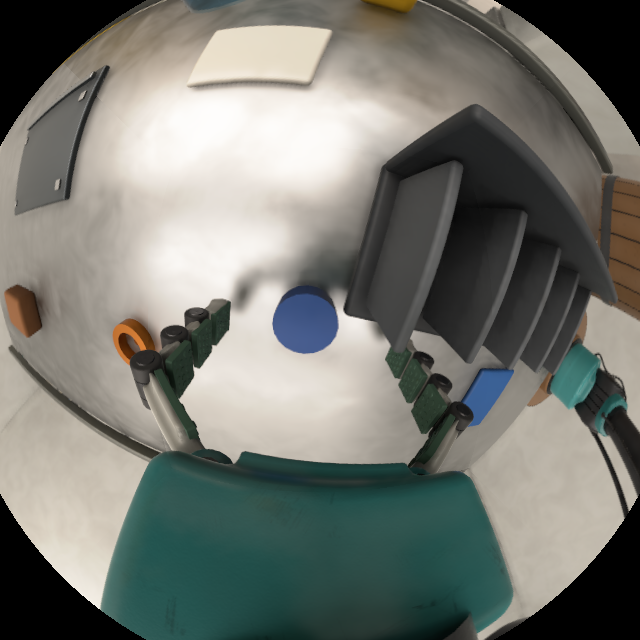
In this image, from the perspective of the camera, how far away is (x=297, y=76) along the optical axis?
80 millimetres

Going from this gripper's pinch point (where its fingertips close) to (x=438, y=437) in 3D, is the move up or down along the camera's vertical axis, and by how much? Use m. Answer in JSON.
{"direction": "down", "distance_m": 0.038}

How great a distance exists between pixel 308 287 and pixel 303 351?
44mm

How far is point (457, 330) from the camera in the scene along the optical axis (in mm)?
111

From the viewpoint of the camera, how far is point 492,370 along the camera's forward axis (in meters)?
0.190

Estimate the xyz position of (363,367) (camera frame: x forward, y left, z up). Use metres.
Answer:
(0.184, -0.038, -0.041)

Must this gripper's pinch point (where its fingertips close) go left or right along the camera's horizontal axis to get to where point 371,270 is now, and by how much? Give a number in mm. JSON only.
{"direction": "right", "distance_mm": 38}

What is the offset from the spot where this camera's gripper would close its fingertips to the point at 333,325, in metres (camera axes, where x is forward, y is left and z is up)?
(-0.005, -0.014, 0.005)

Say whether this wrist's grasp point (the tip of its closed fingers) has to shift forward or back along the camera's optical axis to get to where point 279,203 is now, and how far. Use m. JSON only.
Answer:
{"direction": "back", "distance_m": 0.021}

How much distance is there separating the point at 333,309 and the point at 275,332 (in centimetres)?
4.2

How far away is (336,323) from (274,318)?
0.133ft

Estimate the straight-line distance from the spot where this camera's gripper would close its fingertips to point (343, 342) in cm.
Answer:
3.5

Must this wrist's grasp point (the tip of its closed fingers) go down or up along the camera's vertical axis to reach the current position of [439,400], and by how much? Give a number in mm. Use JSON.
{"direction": "down", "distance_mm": 31}

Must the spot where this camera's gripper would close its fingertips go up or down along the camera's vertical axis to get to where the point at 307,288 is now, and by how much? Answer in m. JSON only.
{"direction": "up", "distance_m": 0.029}

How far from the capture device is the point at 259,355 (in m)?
0.176

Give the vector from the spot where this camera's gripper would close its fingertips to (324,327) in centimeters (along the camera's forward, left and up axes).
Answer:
(-0.5, -0.8, 0.3)

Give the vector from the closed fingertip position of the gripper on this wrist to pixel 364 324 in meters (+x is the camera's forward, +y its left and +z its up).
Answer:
(0.018, -0.039, 0.005)

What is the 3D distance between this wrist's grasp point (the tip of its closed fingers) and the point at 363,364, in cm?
6.2

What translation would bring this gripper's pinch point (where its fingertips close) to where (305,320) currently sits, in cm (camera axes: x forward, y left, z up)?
(-0.7, 0.4, 0.8)

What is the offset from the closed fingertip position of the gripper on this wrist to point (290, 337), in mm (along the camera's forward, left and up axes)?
(-2, 15, -3)
